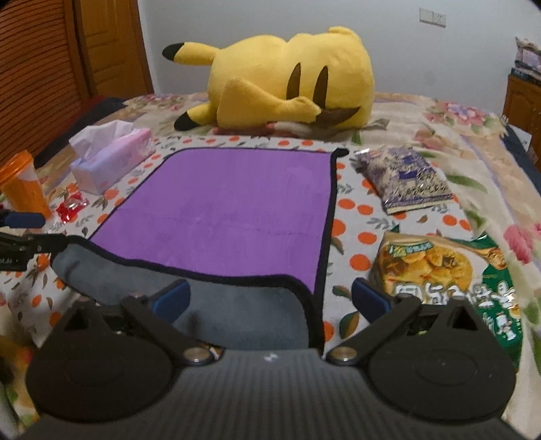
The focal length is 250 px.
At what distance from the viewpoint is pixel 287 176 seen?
34.7 cm

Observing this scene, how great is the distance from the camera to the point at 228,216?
290mm

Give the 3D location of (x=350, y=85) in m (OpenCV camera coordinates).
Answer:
(0.157, -0.269, 0.426)

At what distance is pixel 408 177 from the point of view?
0.955 feet

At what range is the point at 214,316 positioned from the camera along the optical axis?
178 mm

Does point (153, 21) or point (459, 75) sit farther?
point (153, 21)

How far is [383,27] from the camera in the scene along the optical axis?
102.3cm

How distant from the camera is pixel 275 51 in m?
0.462

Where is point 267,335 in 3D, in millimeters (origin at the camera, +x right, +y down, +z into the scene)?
(-2, 79, 163)

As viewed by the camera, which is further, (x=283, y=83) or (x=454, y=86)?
(x=454, y=86)

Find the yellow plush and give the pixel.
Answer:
[284,81]

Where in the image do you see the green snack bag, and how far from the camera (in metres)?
[450, 278], 0.159 metres

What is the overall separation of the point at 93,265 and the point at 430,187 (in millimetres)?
423

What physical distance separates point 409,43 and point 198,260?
162.0 centimetres

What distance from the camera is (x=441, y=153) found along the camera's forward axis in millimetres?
415

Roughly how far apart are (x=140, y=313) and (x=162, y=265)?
0.572 ft

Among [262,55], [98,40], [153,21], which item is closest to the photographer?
[262,55]

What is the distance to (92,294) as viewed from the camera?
0.199m

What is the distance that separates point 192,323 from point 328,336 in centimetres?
10.5
